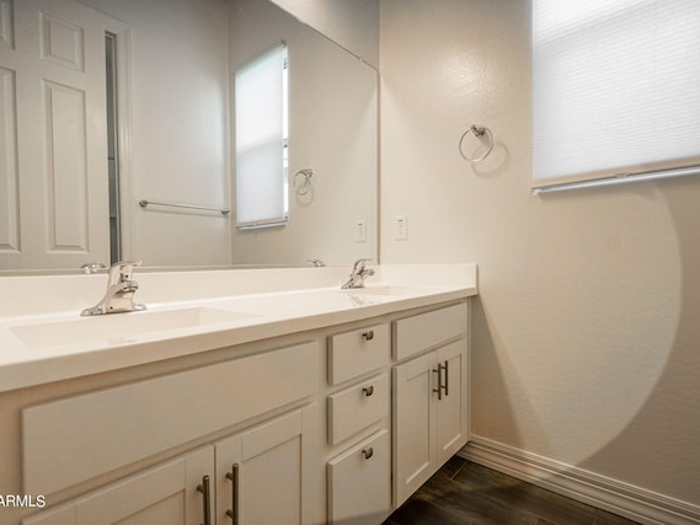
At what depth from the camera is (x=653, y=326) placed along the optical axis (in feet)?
4.04

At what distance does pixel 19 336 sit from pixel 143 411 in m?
0.40

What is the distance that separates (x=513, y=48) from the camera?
1.50 m

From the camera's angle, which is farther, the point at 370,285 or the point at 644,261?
the point at 370,285

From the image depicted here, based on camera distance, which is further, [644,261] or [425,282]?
[425,282]

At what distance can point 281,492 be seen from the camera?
807mm

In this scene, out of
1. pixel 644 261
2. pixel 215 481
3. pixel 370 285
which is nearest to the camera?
pixel 215 481

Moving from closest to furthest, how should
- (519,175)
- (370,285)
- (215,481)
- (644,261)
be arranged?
1. (215,481)
2. (644,261)
3. (519,175)
4. (370,285)

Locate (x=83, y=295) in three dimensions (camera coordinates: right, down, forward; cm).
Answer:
(-70, 9, 97)

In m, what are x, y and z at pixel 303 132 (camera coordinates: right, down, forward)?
(-0.21, -0.57, 1.64)

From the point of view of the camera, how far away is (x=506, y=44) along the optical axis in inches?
59.7

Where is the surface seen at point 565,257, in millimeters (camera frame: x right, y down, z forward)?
(805, -18, 1394)

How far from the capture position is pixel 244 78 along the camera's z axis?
1358 mm

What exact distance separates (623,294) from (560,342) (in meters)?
0.27

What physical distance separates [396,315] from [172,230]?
76cm

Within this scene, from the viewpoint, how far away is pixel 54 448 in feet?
1.68

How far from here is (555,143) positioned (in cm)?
139

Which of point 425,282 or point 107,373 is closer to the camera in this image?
point 107,373

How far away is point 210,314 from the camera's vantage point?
103cm

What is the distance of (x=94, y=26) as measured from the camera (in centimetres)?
101

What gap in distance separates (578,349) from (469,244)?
0.58 metres

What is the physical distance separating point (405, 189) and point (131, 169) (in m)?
1.18

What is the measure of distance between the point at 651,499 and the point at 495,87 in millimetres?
1591
